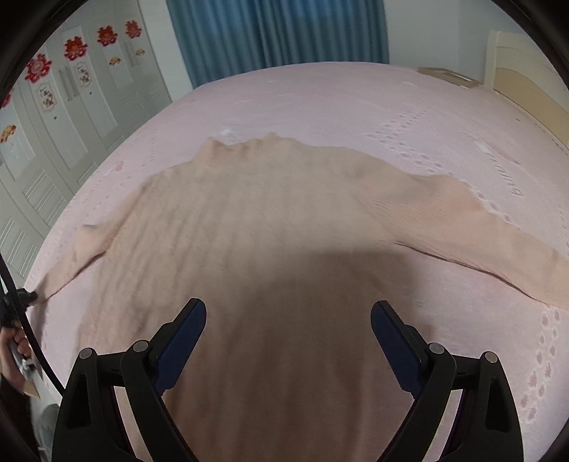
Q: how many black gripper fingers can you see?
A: there are two black gripper fingers.
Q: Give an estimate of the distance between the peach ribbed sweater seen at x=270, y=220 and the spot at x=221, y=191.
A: 0.092m
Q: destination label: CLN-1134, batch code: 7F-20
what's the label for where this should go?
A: CLN-1134
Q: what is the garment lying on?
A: a bed with a pale patterned sheet
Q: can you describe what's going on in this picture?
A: a peach-beige long-sleeved top is spread out on a bed with a pale pink patterned sheet, its sleeves stretched to either side. two black gripper fingers reach in from the bottom of the view. behind the bed there's a blue-grey curtain, and a white panelled surface with red flower decorations is on the left.
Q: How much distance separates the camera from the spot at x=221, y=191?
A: 0.265m
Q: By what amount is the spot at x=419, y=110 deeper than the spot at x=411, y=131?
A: 0.067m
